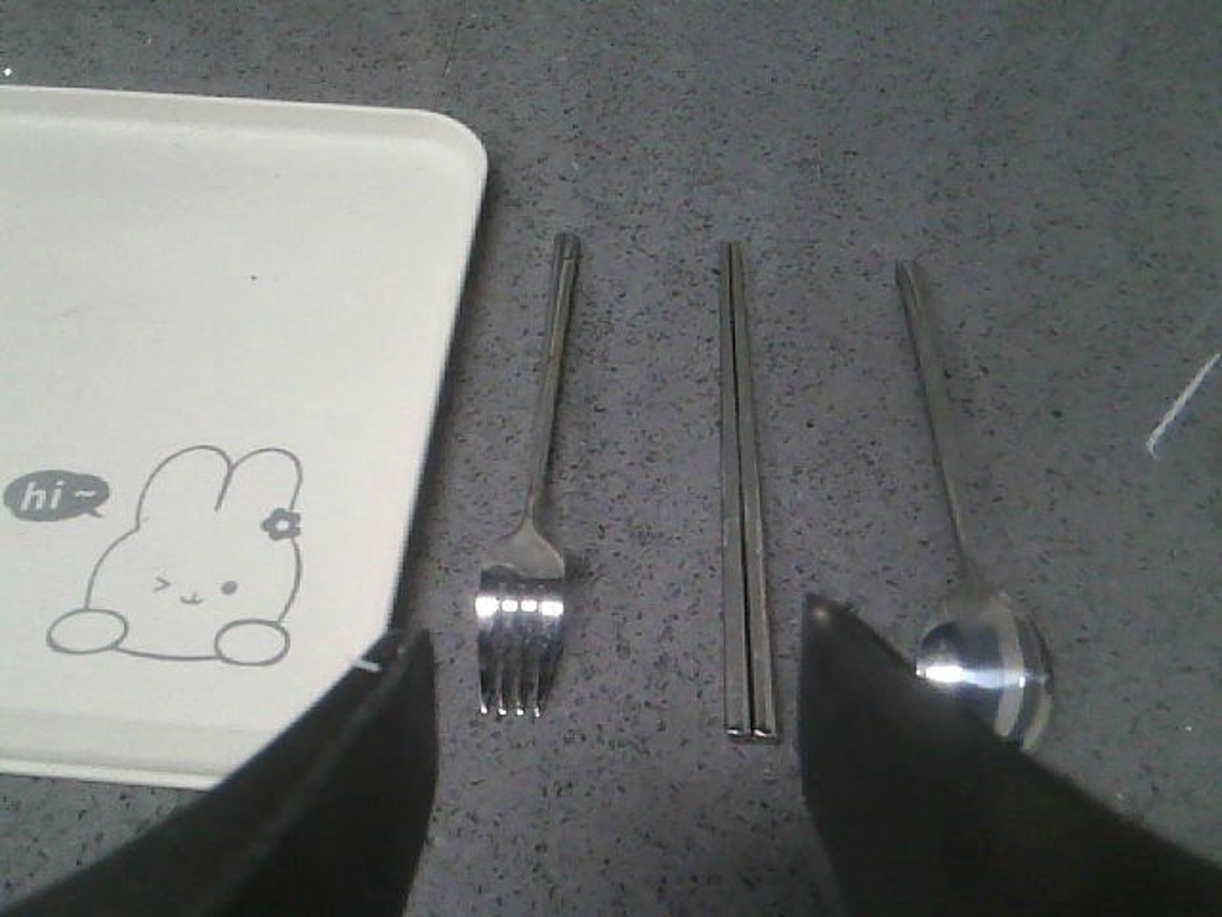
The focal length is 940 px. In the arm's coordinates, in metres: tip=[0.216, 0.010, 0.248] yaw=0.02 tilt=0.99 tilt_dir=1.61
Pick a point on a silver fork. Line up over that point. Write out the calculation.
Silver fork: pixel (520, 602)
Going straight down, the gripper lands at: (647, 911)
Offset right in the picture ≈ -0.034 m
Offset up in the picture ≈ 0.081 m
Picture right, in the arm's axes = (cos(yaw), sin(yaw)) = (cos(0.02), sin(0.02)) = (1.000, 0.020)
Picture up, in the arm's axes = (-sin(yaw), cos(yaw)) = (-0.020, 1.000)
Move = offset right · picture right + offset up · picture up = -0.034 · (1.000, 0.020) + 0.081 · (-0.020, 1.000) = (-0.036, 0.080) m
New position = tip + move = (0.216, 0.010) + (-0.036, 0.080) = (0.180, 0.090) m
Length of the move = √((-0.036)² + 0.080²) = 0.088 m
Already lined up (within 0.02 m)? 0.088 ≥ 0.02, so no
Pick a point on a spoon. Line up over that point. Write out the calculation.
Spoon: pixel (982, 654)
Going straight down, the gripper lands at: (647, 911)
Offset right in the picture ≈ 0.096 m
Offset up in the picture ≈ 0.065 m
Picture right, in the arm's axes = (cos(yaw), sin(yaw)) = (cos(0.02), sin(0.02)) = (1.000, 0.020)
Picture up, in the arm's axes = (-sin(yaw), cos(yaw)) = (-0.020, 1.000)
Move = offset right · picture right + offset up · picture up = 0.096 · (1.000, 0.020) + 0.065 · (-0.020, 1.000) = (0.095, 0.067) m
New position = tip + move = (0.216, 0.010) + (0.095, 0.067) = (0.311, 0.077) m
Length of the move = √(0.095² + 0.067²) = 0.116 m
Already lined up (within 0.02 m)? 0.116 ≥ 0.02, so no
